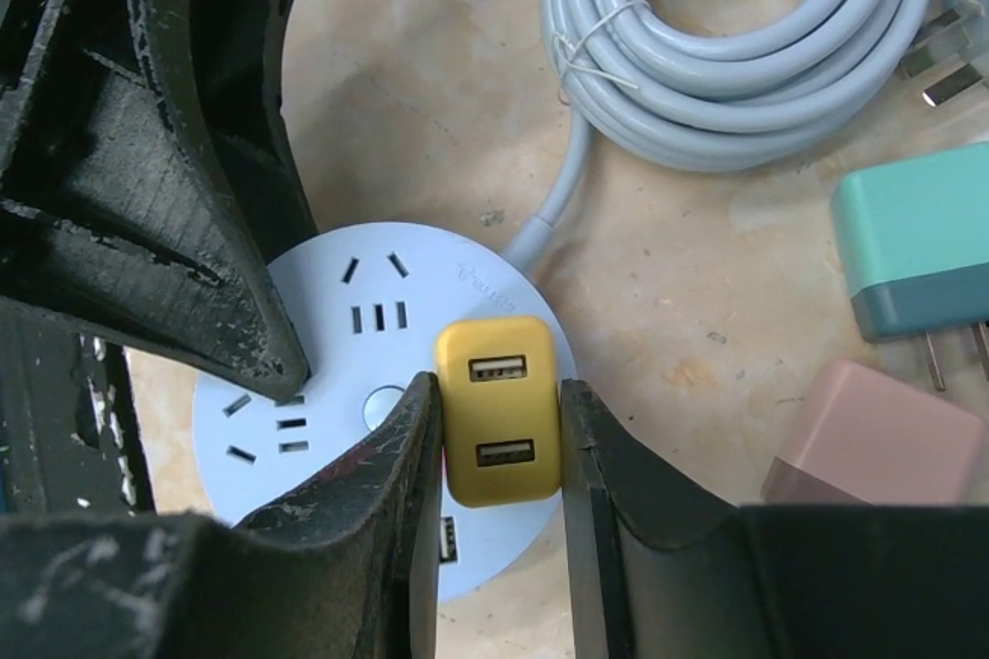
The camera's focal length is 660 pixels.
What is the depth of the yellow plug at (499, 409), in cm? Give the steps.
Actual size ~ 3.9 cm
Endpoints: (491, 318), (508, 502)
Size in pixels = sqrt((508 - 491)**2 + (502 - 318)**2) = 185 px
Depth = focal length * actual size / size in pixels = 660 * 3.9 / 185 = 13.9 cm
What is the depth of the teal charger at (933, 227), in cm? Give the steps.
Actual size ~ 4.5 cm
Endpoints: (918, 158), (955, 326)
Size in pixels = sqrt((955 - 918)**2 + (326 - 158)**2) = 172 px
Depth = focal length * actual size / size in pixels = 660 * 4.5 / 172 = 17.3 cm
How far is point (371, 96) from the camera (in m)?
0.248
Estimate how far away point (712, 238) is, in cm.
20.7
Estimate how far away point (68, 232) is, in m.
0.159
